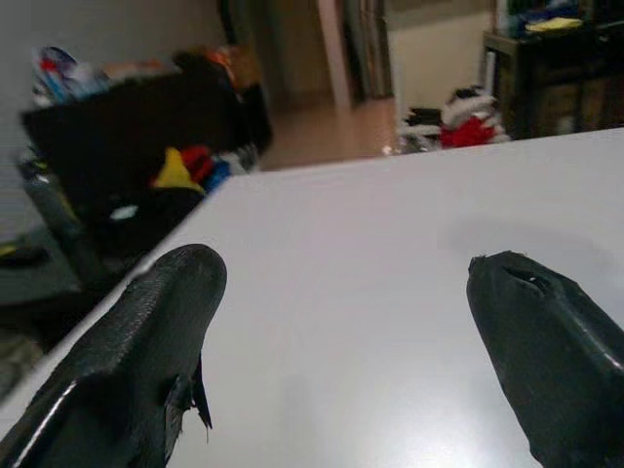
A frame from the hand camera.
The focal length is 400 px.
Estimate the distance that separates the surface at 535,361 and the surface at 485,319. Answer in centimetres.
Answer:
1.9 centimetres
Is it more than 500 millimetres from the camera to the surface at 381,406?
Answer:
no
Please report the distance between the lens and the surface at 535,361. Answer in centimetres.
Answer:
7.6 centimetres
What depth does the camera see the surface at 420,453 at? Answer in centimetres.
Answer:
20.8 centimetres
